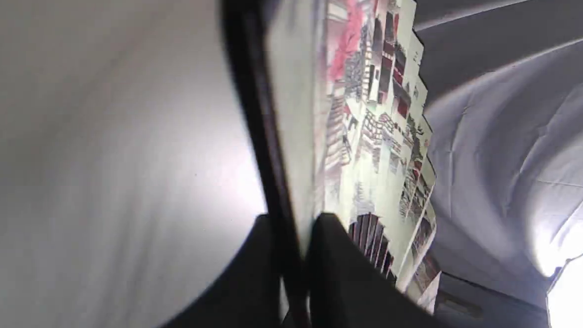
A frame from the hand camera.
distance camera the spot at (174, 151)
35.7 centimeters
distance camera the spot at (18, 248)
25.8 centimeters
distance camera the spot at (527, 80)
168.7 centimeters
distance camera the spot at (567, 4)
136.1 centimeters
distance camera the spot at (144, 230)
35.4 centimeters
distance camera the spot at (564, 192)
218.1 centimeters
